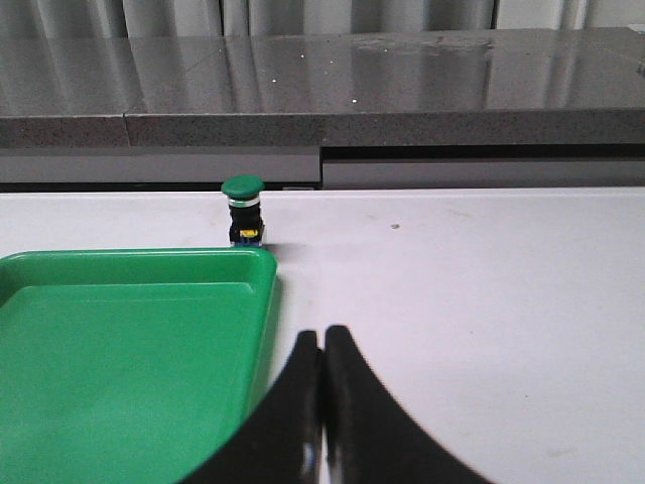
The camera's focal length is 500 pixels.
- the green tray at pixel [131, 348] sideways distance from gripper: Left: 14.5 cm.
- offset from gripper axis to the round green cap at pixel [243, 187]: Left: 7.3 cm, then down: 4.8 cm.
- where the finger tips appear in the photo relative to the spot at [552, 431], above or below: Above.
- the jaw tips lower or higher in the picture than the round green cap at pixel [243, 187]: Lower.
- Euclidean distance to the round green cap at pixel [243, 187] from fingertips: 33.9 cm.
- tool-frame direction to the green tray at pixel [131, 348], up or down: Down.
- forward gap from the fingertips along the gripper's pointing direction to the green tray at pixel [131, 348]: 22.1 cm.
